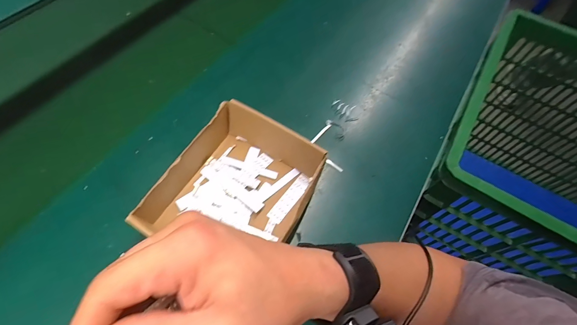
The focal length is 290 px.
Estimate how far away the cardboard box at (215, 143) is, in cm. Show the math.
Edge pixels: (230, 99), (151, 235)
Real span ≈ 22.0 cm
Apparent span = √((230 - 151)² + (235 - 99)²) = 157 px
Depth = focal length · real span / apparent span = 290 · 22.0 / 157 = 40.6 cm
